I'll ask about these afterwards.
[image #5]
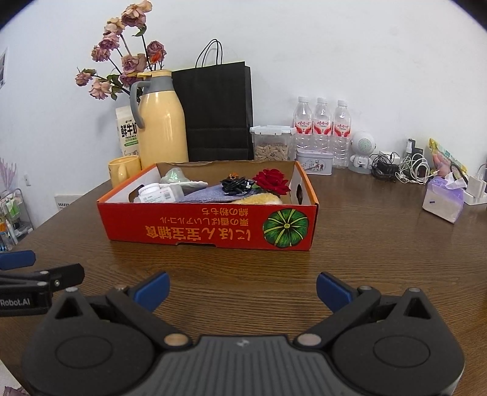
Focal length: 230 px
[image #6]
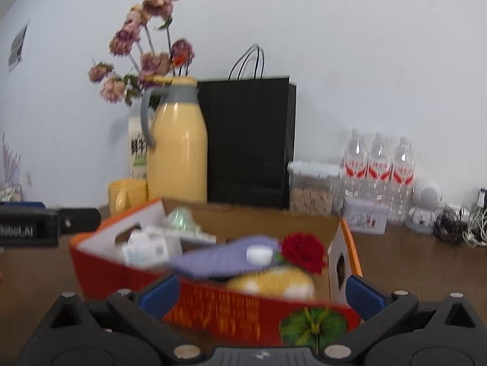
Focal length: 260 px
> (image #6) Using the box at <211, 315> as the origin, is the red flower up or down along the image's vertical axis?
up
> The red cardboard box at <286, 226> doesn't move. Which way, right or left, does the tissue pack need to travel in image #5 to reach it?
left
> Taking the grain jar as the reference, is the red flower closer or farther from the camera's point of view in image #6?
closer
